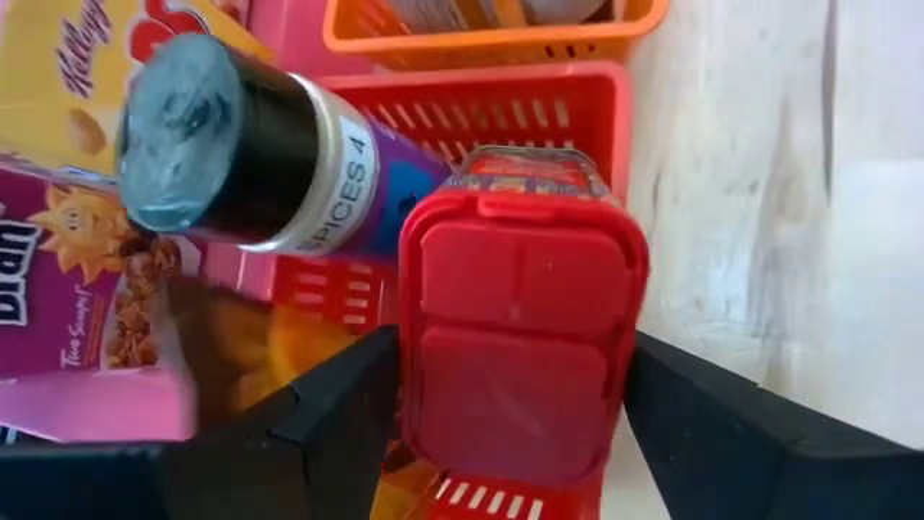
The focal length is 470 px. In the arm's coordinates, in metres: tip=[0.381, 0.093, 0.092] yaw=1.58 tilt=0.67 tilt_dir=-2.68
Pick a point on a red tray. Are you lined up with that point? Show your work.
Red tray: at (579, 107)
Spot straight below the gripper: (509, 346)
Error right in the image ≈ 0.018 m
Error up in the image ≈ 0.074 m
Image right, in the arm's axes = (cos(yaw), sin(yaw)) = (cos(1.58), sin(1.58)) = (-0.009, 1.000)
Image up, in the arm's axes = (-sin(yaw), cos(yaw)) = (-1.000, -0.009)
Move = error right × image right + error up × image up = 0.018 × (-0.009, 1.000) + 0.074 × (-1.000, -0.009) = (-0.074, 0.017) m
Goal = tip + move = (0.381, 0.093) + (-0.074, 0.017) = (0.307, 0.110) m
Length of the move = √((-0.074)² + 0.017²) = 0.076 m
Lined up (within 0.02 m)? 0.076 ≥ 0.02, so no
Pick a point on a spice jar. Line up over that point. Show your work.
Spice jar: at (254, 145)
Spot straight below the gripper: (509, 346)
Error right in the image ≈ -0.044 m
Error up in the image ≈ 0.039 m
Image right, in the arm's axes = (cos(yaw), sin(yaw)) = (cos(1.58), sin(1.58)) = (-0.009, 1.000)
Image up, in the arm's axes = (-sin(yaw), cos(yaw)) = (-1.000, -0.009)
Move = error right × image right + error up × image up = -0.044 × (-0.009, 1.000) + 0.039 × (-1.000, -0.009) = (-0.039, -0.044) m
Goal = tip + move = (0.381, 0.093) + (-0.039, -0.044) = (0.342, 0.049) m
Length of the move = √((-0.039)² + (-0.044)²) = 0.059 m
Already lined up (within 0.02 m)? 0.059 ≥ 0.02, so no
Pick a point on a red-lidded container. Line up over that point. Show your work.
Red-lidded container: at (521, 312)
Spot straight below the gripper: (509, 346)
Error right in the image ≈ 0.007 m
Error up in the image ≈ 0.006 m
Image right, in the arm's axes = (cos(yaw), sin(yaw)) = (cos(1.58), sin(1.58)) = (-0.009, 1.000)
Image up, in the arm's axes = (-sin(yaw), cos(yaw)) = (-1.000, -0.009)
Move = error right × image right + error up × image up = 0.007 × (-0.009, 1.000) + 0.006 × (-1.000, -0.009) = (-0.006, 0.007) m
Goal = tip + move = (0.381, 0.093) + (-0.006, 0.007) = (0.375, 0.100) m
Length of the move = √((-0.006)² + 0.007²) = 0.009 m
Already lined up (within 0.02 m)? 0.009 < 0.02, so yes
